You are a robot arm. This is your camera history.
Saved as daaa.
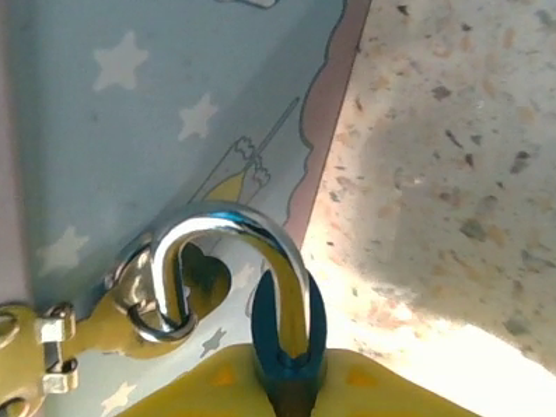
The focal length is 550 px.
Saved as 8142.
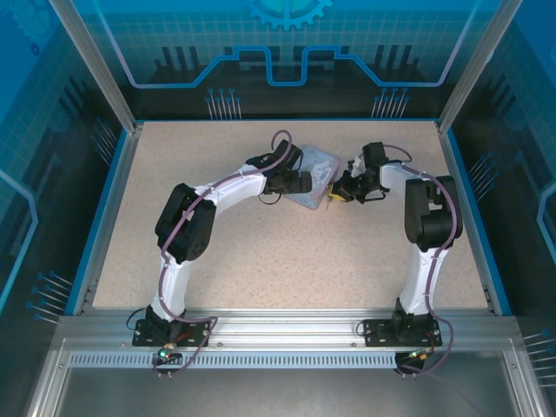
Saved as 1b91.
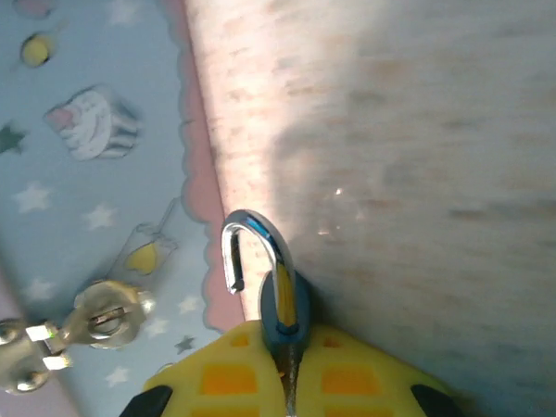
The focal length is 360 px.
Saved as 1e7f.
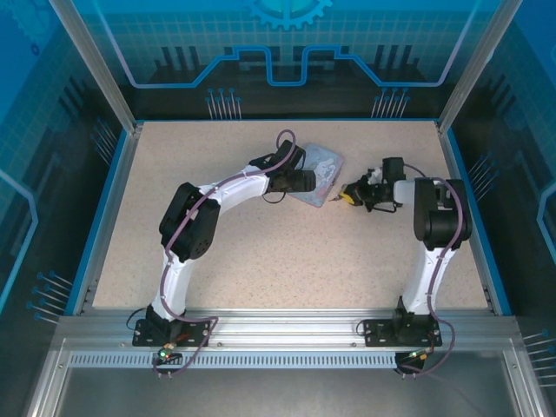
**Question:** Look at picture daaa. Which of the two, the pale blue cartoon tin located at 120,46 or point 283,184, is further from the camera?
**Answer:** point 283,184

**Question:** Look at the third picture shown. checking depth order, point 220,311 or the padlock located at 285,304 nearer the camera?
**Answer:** padlock located at 285,304

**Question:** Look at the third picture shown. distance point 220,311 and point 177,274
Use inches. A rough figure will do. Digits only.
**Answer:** 1

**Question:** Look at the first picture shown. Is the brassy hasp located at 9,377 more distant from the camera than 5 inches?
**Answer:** No

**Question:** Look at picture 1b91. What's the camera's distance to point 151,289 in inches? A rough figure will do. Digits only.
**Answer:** 4

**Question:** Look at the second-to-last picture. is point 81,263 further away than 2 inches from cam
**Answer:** Yes

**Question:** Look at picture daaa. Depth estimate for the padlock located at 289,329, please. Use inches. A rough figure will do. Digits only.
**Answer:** 3

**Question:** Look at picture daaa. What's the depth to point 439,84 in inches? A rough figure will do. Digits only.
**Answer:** 3

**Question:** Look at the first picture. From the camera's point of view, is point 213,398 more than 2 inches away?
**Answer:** Yes

